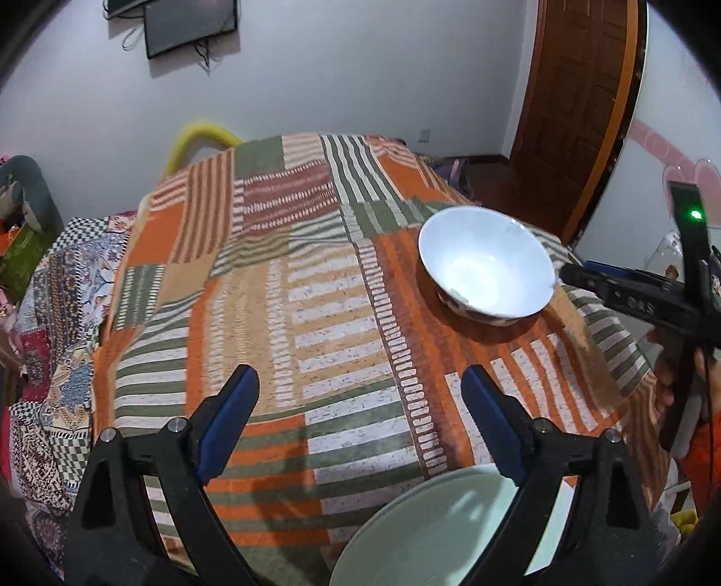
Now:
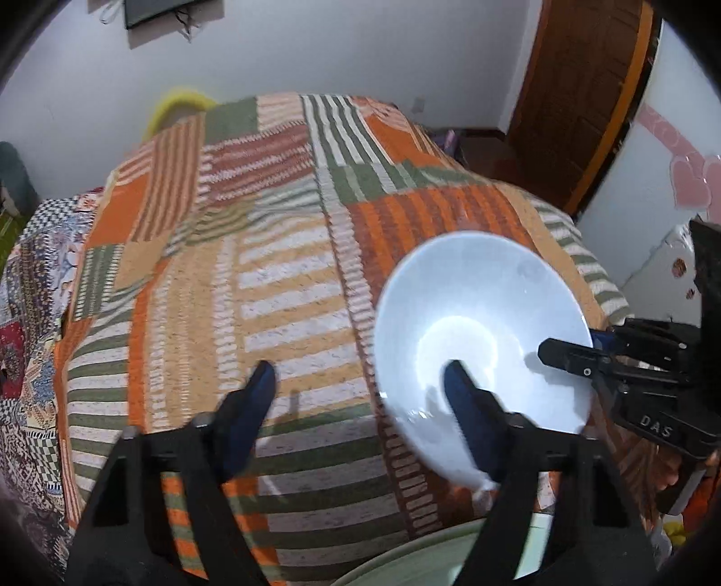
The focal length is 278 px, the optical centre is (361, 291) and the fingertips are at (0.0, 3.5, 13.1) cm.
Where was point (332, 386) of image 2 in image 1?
[365, 369]
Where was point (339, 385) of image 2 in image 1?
[371, 368]
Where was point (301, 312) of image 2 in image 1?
[339, 318]
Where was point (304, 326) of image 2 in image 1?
[342, 328]
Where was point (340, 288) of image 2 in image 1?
[368, 300]
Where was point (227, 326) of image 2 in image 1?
[279, 329]
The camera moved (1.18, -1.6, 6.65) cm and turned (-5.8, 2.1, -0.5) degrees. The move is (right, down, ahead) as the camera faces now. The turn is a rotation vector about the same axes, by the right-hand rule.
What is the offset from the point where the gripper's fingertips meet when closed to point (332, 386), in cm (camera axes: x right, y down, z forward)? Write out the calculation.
Same point in image 1: (365, 369)
Lens distortion: small
With the camera's turn undone = (365, 369) rotated by (5.8, -2.1, 0.5) degrees = (354, 339)
Disparity in y = 339 - 386 = -47 px
Pixels from centre = 339 - 291 = 48 px
Depth = (focal length * move down - pixels from centre * move ahead) / disparity = (278 * (-1.6) - 48 * 6.65) / (-47) = (-444.8 - 319.2) / (-47) = -764 / (-47) = 16.3 cm
Right of the camera ~ -1.8 cm
Down from the camera ~ 5.8 cm
From the fingertips = (right, down, depth) - fingertips = (-1.8, 5.8, 16.3) - (0.0, 3.5, 13.1) = (-1.8, 2.3, 3.2) cm
Would closing now pinch that exact spot? no
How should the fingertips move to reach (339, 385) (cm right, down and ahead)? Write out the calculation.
Same point in image 1: (371, 368)
Lens distortion: small
With the camera's turn undone = (371, 368) rotated by (5.8, -2.1, 0.5) degrees = (360, 338)
Disparity in y = 338 - 385 = -47 px
Pixels from centre = 338 - 291 = 47 px
Depth = (focal length * move down - pixels from centre * move ahead) / disparity = (278 * (-1.6) - 47 * 6.65) / (-47) = (-444.8 - 312.55) / (-47) = -757.35 / (-47) = 16.1 cm
Right of the camera ~ -1.3 cm
Down from the camera ~ 5.7 cm
From the fingertips = (right, down, depth) - fingertips = (-1.3, 5.7, 16.1) - (0.0, 3.5, 13.1) = (-1.3, 2.2, 3.0) cm
Would closing now pinch that exact spot? no
